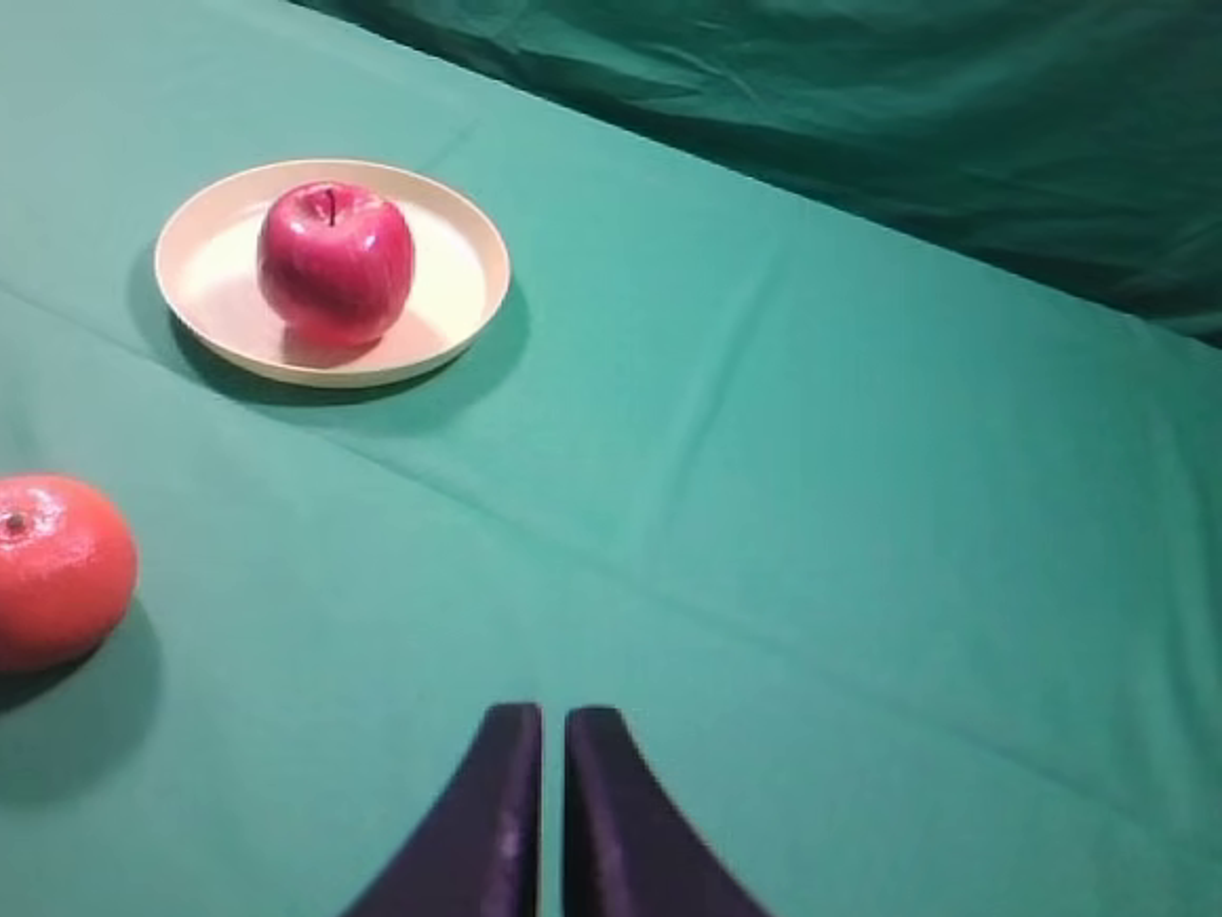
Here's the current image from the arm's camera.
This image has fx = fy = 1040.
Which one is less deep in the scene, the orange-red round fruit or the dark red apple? The orange-red round fruit.
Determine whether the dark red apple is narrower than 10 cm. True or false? True.
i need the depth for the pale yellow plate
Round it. 56 cm.
